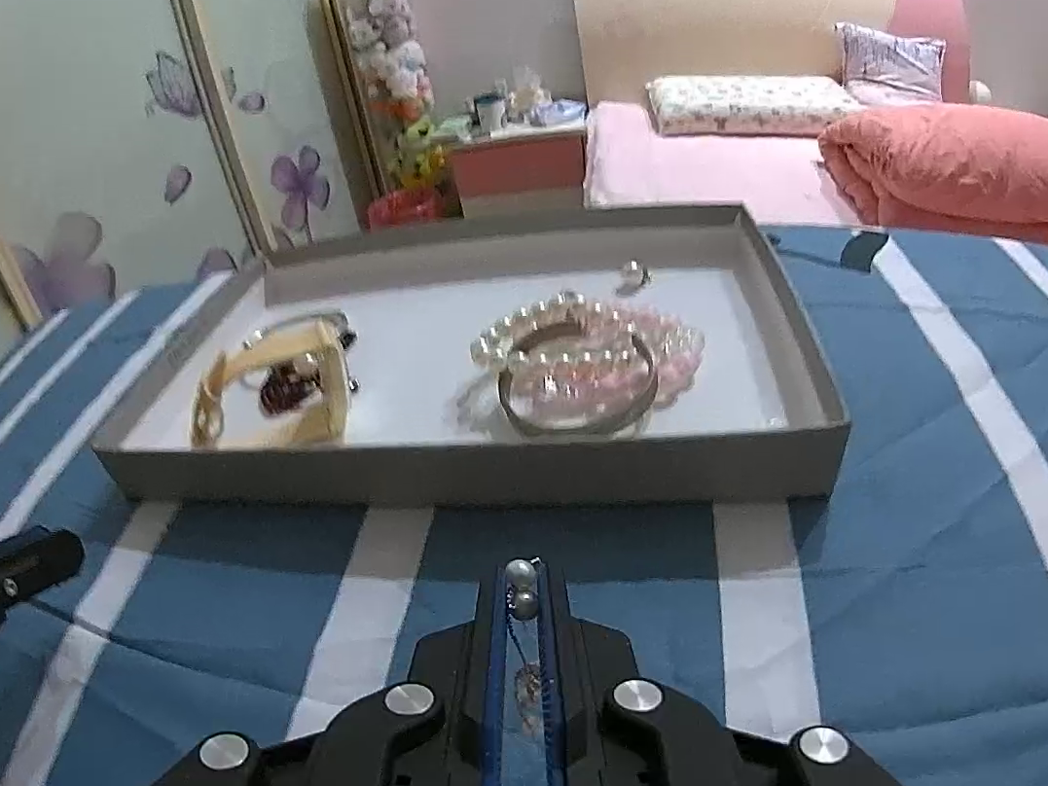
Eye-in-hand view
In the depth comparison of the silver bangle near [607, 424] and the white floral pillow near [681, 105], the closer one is the silver bangle.
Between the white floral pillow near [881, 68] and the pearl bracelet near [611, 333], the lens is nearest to the pearl bracelet.
